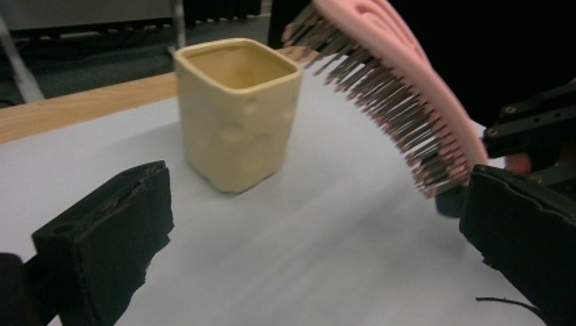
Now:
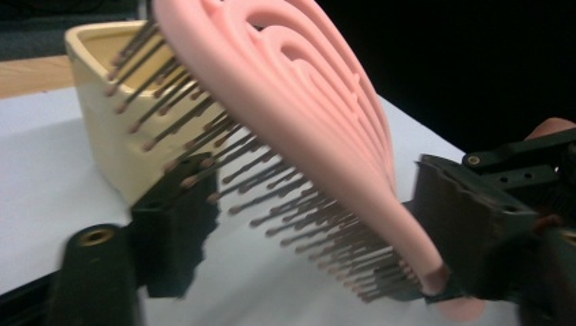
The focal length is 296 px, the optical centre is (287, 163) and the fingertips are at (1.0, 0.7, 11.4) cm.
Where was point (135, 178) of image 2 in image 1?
[226, 164]
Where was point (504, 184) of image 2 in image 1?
[537, 123]
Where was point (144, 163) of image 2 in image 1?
[237, 150]
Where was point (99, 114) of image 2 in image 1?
[198, 115]
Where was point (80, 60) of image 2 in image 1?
[189, 73]
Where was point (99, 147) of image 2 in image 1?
[194, 143]
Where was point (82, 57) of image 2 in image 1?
[191, 70]
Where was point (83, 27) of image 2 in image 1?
[184, 49]
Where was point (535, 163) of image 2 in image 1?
[563, 106]
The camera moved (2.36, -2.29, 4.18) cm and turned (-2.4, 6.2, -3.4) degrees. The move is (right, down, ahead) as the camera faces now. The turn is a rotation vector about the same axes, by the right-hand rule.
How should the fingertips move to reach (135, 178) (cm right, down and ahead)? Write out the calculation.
Same point in image 1: (226, 164)
Lens distortion: small
Corrected for the turn = (226, 164) rotated by (2.4, -6.2, 3.4) degrees = (192, 147)
Shift in x = 192 − 135 = 57 px
Pixels from centre = 192 − 287 = -95 px
Depth = (focal length × move right − pixels from centre × move ahead) / shift = (296 × 2.36 − (-95) × 4.18) / 57 = (698.56 − (-397.1)) / 57 = 1095.66 / 57 = 19.2 cm
Right of the camera = (x − centre x) × depth / focal length = (135 − 287) × 19.2 / 296 = -9.9 cm
Down from the camera = (y − centre y) × depth / focal length = (178 − 163) × 19.2 / 296 = 1.0 cm
Offset = (right, down, depth) − fingertips = (-9.9, 1.0, 19.2) − (1.0, 0.7, 11.4) = (-10.9, 0.3, 7.8) cm
If I closed now, would that point be between the fingertips? no
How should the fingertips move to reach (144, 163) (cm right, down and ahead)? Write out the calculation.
Same point in image 1: (237, 150)
Lens distortion: small
Corrected for the turn = (237, 150) rotated by (2.4, -6.2, 3.4) degrees = (204, 133)
Shift in x = 204 − 144 = 60 px
Pixels from centre = 204 − 287 = -83 px
Depth = (focal length × move right − pixels from centre × move ahead) / shift = (296 × 2.36 − (-83) × 4.18) / 60 = (698.56 − (-346.94)) / 60 = 1045.5 / 60 = 17.4 cm
Right of the camera = (x − centre x) × depth / focal length = (144 − 287) × 17.4 / 296 = -8.4 cm
Down from the camera = (y − centre y) × depth / focal length = (163 − 163) × 17.4 / 296 = 0.0 cm
Offset = (right, down, depth) − fingertips = (-8.4, 0.0, 17.4) − (1.0, 0.7, 11.4) = (-9.4, -0.7, 6.0) cm
If I closed now, would that point be between the fingertips? no
